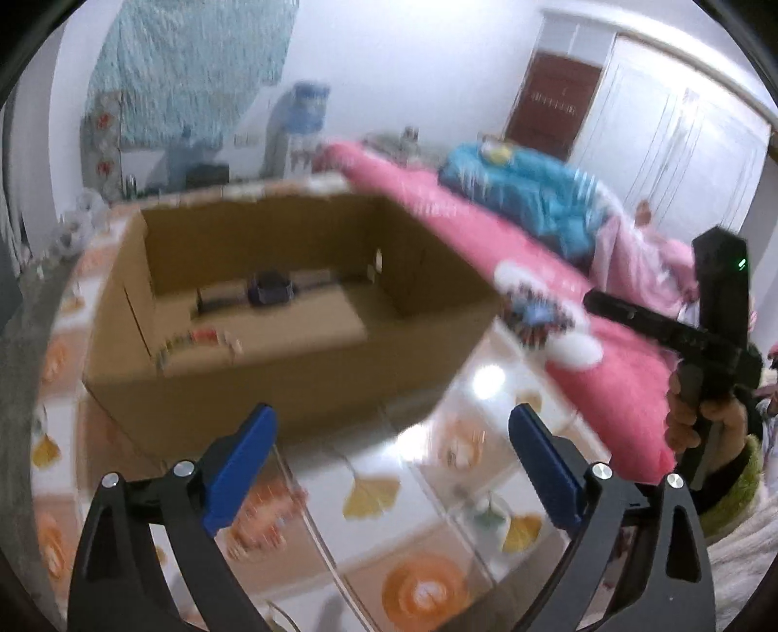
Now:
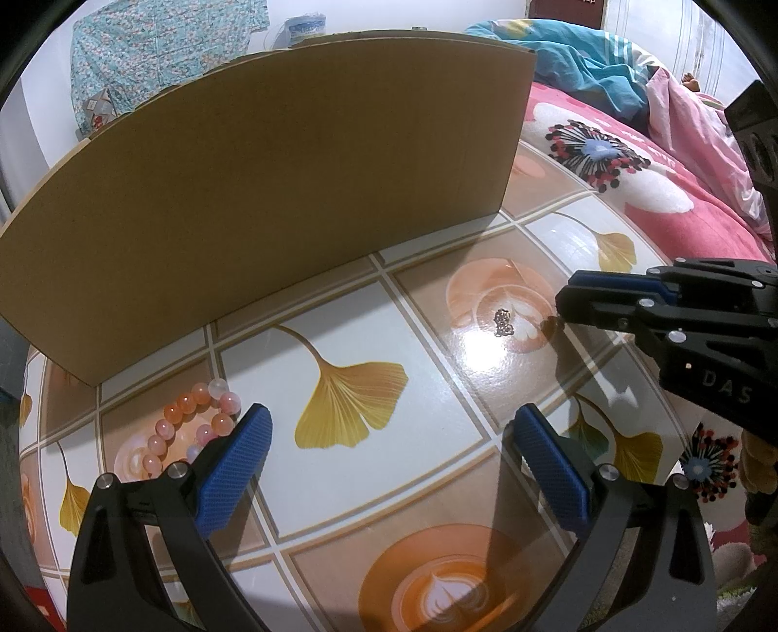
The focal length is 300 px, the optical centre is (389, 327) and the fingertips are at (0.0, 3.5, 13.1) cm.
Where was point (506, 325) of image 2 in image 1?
[452, 456]
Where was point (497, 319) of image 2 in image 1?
[448, 452]
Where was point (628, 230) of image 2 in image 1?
[541, 387]
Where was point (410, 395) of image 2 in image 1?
[403, 493]
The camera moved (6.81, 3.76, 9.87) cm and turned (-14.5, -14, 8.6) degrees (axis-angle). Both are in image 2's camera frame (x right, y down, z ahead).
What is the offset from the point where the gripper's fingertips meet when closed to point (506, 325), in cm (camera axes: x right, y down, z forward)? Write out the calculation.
Same point in image 1: (452, 456)
Lens distortion: too large to triangulate
Estimated depth ≈ 13.6 cm
Right of the camera ≈ 5.6 cm
Down from the camera ≈ -0.1 cm
From the fingertips = (right, down, depth) - fingertips = (5.6, -0.1, 13.6) - (0.0, 3.5, 13.1) = (5.6, -3.6, 0.5) cm
Between the fingers? no
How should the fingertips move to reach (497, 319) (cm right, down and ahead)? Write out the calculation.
Same point in image 1: (448, 452)
Lens distortion: too large to triangulate
Estimated depth ≈ 13.7 cm
Right of the camera ≈ 5.1 cm
Down from the camera ≈ -0.4 cm
From the fingertips = (right, down, depth) - fingertips = (5.1, -0.4, 13.7) - (0.0, 3.5, 13.1) = (5.1, -3.9, 0.6) cm
Between the fingers? no
